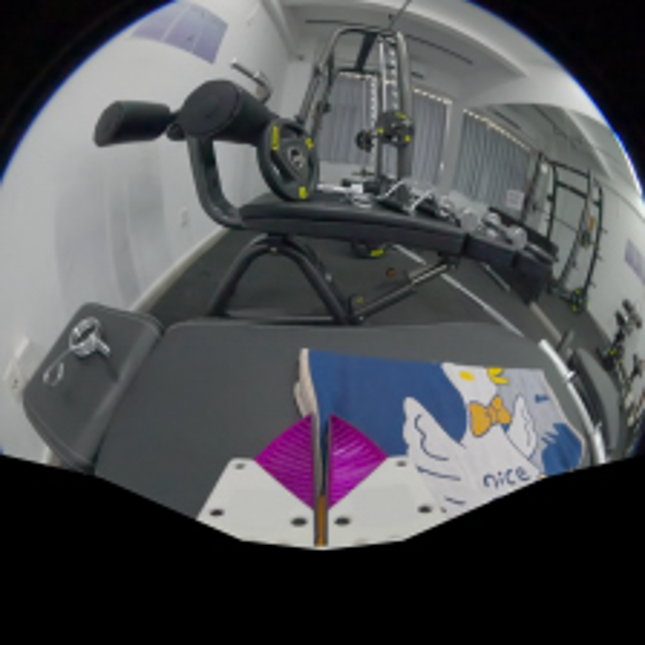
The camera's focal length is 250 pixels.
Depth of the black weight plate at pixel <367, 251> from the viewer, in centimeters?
183.9 cm
